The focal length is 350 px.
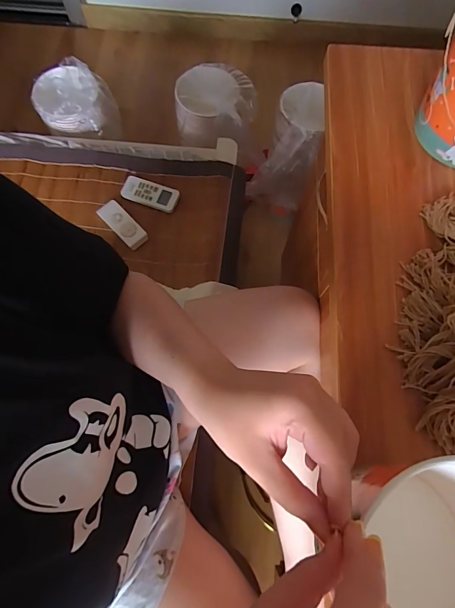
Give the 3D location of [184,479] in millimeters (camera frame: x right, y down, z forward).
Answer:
(-78, 318, 637)

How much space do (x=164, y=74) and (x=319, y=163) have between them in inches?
45.95

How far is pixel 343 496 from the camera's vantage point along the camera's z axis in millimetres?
203

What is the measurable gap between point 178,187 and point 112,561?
2.233 ft

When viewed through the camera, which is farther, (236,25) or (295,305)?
(236,25)

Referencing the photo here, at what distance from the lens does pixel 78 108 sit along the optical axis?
0.813m

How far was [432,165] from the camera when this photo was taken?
1.499ft

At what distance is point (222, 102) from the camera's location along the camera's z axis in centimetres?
83.8

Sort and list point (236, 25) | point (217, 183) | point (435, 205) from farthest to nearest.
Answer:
point (236, 25), point (217, 183), point (435, 205)

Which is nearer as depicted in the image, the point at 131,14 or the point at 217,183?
the point at 217,183

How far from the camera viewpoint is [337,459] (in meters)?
0.204

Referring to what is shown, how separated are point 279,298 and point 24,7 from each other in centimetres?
166.3

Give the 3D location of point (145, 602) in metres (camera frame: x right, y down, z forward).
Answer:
(-0.107, 0.392, 0.460)

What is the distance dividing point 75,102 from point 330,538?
0.944 meters

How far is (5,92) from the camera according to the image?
151.9cm

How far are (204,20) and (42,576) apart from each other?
164.6cm

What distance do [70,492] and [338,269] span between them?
1.119 feet

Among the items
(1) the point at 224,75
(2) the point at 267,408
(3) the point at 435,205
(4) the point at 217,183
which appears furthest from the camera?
(1) the point at 224,75

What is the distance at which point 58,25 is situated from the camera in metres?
1.383

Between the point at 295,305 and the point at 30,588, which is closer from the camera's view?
the point at 30,588

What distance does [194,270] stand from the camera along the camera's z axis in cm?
75.3

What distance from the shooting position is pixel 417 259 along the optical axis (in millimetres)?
398

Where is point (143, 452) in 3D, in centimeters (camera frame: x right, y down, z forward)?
(-10.4, 18.5, 43.8)
